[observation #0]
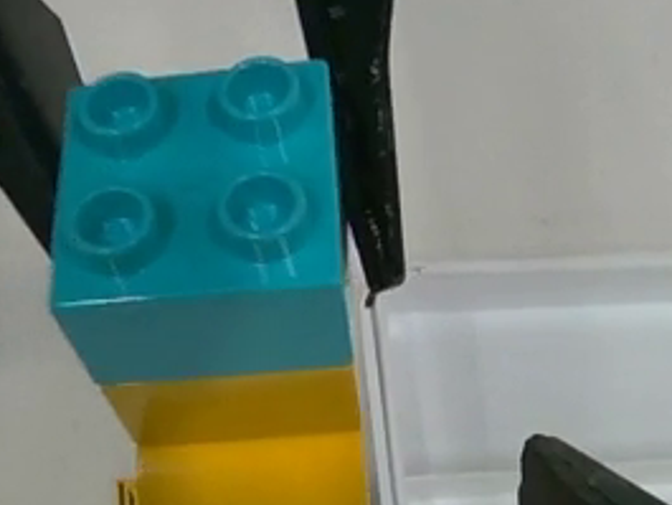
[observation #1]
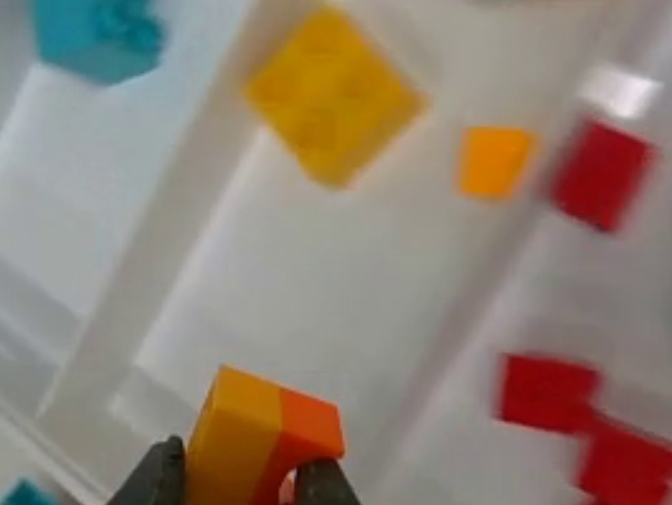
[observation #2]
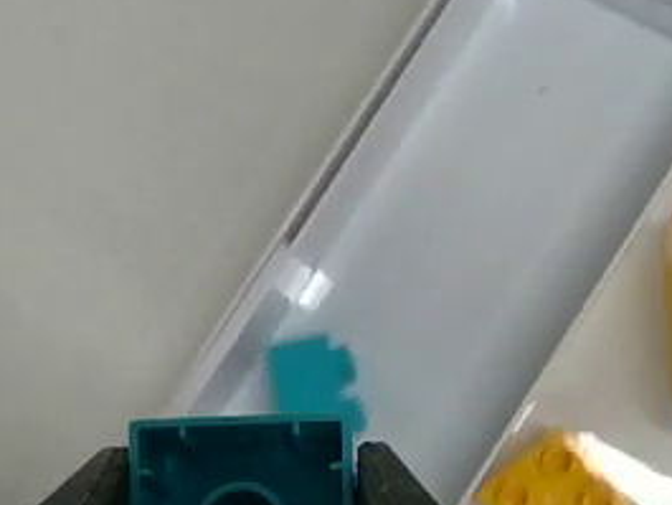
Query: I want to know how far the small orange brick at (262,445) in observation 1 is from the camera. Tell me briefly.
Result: 142 millimetres, roughly.
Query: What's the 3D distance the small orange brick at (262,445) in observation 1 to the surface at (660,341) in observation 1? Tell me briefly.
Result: approx 123 millimetres
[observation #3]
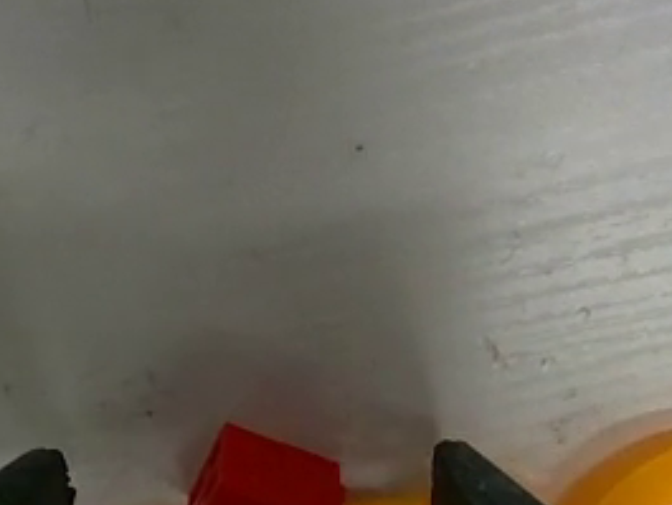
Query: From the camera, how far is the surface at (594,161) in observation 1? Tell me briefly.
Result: That's 222 millimetres.
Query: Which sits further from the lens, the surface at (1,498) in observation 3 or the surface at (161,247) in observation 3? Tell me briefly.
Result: I'd go with the surface at (161,247) in observation 3.
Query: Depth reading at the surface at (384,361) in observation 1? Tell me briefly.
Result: Depth: 258 millimetres.
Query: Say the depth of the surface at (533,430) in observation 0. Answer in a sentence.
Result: The camera is 406 millimetres from the surface at (533,430) in observation 0.
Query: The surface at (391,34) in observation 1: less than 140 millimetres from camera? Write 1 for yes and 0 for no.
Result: 0
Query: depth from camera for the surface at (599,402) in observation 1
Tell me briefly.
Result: Roughly 235 millimetres from the viewpoint.
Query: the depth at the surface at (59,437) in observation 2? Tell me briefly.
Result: 330 millimetres, roughly.
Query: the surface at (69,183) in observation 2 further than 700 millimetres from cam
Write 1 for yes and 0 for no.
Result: 0
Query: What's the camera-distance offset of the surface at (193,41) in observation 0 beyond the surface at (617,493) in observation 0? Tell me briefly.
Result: Depth difference is 378 millimetres.
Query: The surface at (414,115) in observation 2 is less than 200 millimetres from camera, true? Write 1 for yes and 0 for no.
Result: 0
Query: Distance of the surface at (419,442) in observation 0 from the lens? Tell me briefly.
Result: 398 millimetres.
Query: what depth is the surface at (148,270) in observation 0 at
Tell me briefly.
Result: Approximately 109 millimetres.
